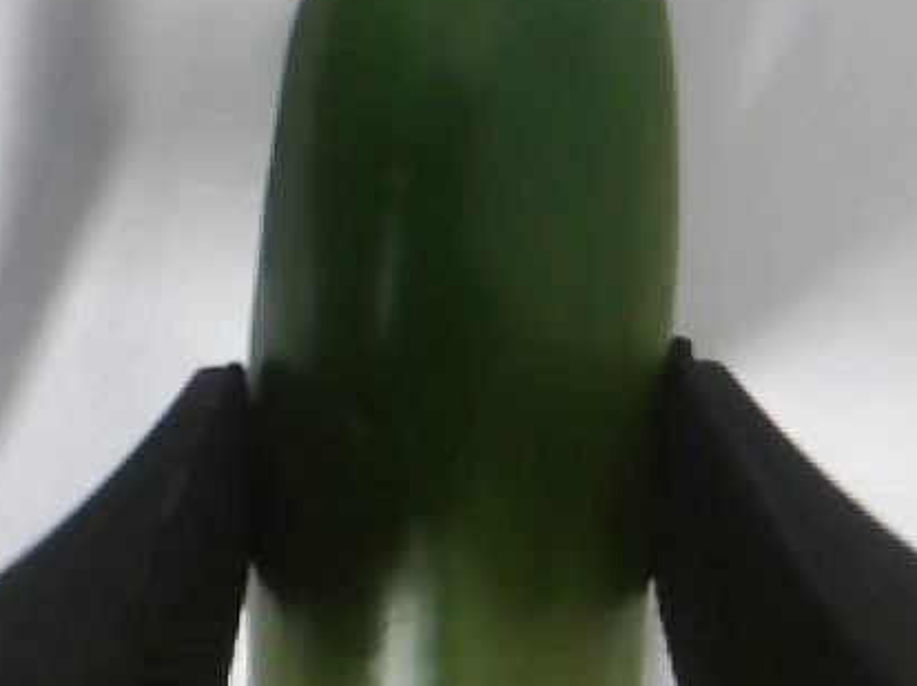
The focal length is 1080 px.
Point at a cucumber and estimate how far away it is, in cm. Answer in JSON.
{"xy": [459, 328], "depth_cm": 9.7}
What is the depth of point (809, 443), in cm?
14.4
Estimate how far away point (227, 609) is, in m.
0.096
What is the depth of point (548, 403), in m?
0.100
